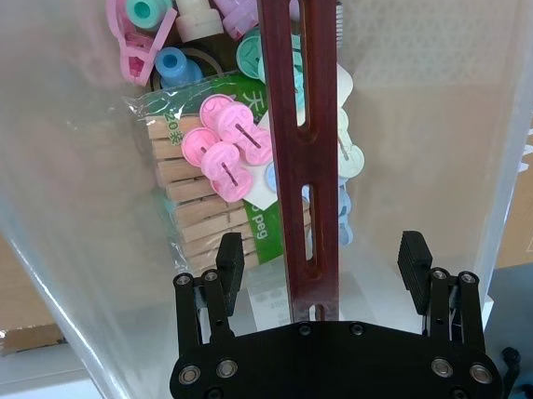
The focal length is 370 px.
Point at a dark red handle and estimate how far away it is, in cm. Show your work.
Position in the image: (298, 150)
Edges: (273, 152), (338, 151)
Size in the image = sqrt((338 - 273)^2 + (152 - 151)^2) = 65 px
Physical size ≈ 1.9 cm
Depth = focal length * physical size / size in the image = 370 * 1.9 / 65 = 10.8 cm
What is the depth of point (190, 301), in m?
0.145
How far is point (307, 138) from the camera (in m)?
0.106
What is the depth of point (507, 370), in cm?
147.8
